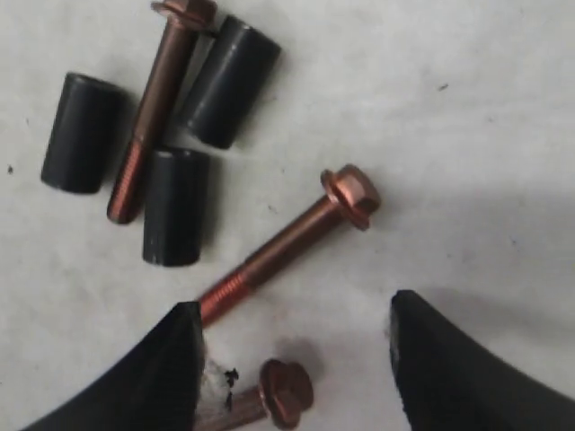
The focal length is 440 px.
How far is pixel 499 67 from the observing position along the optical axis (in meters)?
0.120

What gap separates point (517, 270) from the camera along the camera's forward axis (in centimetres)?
12.2

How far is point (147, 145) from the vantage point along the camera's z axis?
13.7 centimetres

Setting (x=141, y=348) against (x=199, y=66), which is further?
(x=199, y=66)

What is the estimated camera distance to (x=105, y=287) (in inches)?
6.15

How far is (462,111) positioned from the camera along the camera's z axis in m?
0.123

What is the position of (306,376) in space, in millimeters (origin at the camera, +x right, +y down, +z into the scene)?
(5, 59, 143)

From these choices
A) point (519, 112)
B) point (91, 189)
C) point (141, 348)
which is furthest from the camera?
point (91, 189)

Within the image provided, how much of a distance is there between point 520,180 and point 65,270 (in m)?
0.152

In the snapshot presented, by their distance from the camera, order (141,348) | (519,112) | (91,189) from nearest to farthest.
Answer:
(141,348)
(519,112)
(91,189)

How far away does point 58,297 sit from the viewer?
0.160 m

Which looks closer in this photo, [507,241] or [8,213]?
[507,241]

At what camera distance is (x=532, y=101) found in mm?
120

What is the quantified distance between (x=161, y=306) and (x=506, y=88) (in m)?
0.128

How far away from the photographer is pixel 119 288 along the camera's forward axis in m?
0.155

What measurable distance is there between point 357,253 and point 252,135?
49mm

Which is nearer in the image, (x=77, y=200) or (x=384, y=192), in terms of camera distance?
(x=384, y=192)

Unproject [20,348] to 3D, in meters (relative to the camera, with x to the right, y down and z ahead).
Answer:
(-0.102, 0.058, 0.166)

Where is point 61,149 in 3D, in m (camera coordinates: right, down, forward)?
(-0.071, -0.014, 0.137)

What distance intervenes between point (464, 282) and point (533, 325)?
21mm

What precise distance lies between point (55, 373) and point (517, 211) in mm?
169

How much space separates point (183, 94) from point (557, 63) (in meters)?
0.107

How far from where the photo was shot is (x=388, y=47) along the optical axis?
125 mm
